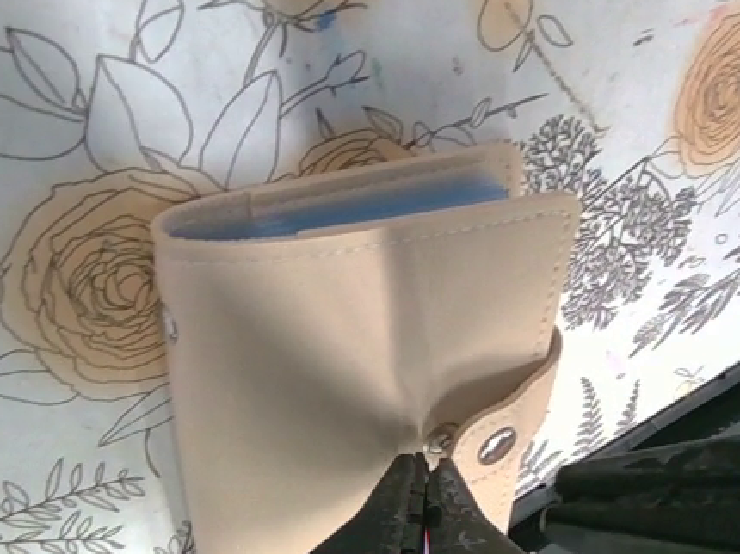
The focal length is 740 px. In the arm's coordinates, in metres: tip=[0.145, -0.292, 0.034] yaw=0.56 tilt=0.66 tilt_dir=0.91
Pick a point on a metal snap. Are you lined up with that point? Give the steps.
Metal snap: pixel (498, 446)
Spot straight below the gripper: (359, 407)
Offset right in the image ≈ 0.017 m
Offset up in the image ≈ -0.001 m
Image right, in the arm's axes = (cos(yaw), sin(yaw)) = (cos(0.56), sin(0.56)) = (0.847, 0.531)
Image up, in the arm's axes = (-sin(yaw), cos(yaw)) = (-0.531, 0.847)
Move = offset right × image right + offset up × image up = 0.017 × (0.847, 0.531) + (-0.001) × (-0.531, 0.847) = (0.015, 0.008) m
Target = tip + move = (0.145, -0.292) + (0.015, 0.008) = (0.160, -0.284) m
Distance to move = √(0.015² + 0.008²) = 0.017 m
Lined up (within 0.02 m)? 0.017 < 0.02, so yes
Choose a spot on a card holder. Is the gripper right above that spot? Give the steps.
Card holder: pixel (367, 348)
Spot straight below the gripper: (359, 407)
Offset right in the image ≈ -0.010 m
Offset up in the image ≈ 0.033 m
Image right, in the arm's axes = (cos(yaw), sin(yaw)) = (cos(0.56), sin(0.56)) = (0.847, 0.531)
Image up, in the arm's axes = (-sin(yaw), cos(yaw)) = (-0.531, 0.847)
Move = offset right × image right + offset up × image up = -0.010 × (0.847, 0.531) + 0.033 × (-0.531, 0.847) = (-0.026, 0.023) m
Target = tip + move = (0.145, -0.292) + (-0.026, 0.023) = (0.119, -0.269) m
Distance to move = √((-0.026)² + 0.023²) = 0.035 m
Lined up (within 0.02 m)? 0.035 ≥ 0.02, so no
